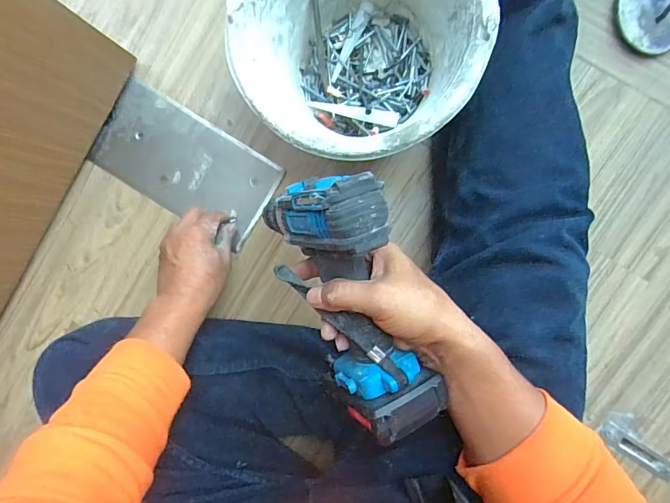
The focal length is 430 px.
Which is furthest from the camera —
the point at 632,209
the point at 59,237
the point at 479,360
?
the point at 59,237

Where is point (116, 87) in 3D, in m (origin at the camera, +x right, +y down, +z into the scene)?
(-0.283, -0.212, 0.562)

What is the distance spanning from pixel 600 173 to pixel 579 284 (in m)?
0.227

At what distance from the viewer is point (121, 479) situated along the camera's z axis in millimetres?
324

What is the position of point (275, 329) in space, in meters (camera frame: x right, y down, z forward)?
(-0.073, 0.095, 0.529)

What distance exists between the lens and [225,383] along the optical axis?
0.486 meters

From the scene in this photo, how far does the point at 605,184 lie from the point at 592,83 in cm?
12.3

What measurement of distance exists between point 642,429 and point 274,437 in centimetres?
45.0

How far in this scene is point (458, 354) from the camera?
13.29 inches

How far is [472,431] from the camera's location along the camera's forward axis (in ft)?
1.155

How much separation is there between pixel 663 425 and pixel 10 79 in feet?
2.730

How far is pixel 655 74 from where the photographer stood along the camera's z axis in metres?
0.514

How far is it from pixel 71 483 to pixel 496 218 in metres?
0.397

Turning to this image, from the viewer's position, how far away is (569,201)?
0.408 meters

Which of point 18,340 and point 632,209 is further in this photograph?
point 18,340

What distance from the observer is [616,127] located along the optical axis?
0.526 meters

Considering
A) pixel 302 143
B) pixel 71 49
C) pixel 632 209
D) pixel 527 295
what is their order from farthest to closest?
pixel 632 209
pixel 71 49
pixel 302 143
pixel 527 295

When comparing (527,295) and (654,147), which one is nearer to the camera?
(527,295)

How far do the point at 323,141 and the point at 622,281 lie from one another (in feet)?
1.338

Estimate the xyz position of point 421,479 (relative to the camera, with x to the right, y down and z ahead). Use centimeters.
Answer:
(7.9, 20.9, 39.6)

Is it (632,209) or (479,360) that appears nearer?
(479,360)

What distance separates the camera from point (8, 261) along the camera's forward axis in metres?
0.571

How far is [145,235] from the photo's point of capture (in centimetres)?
59.2
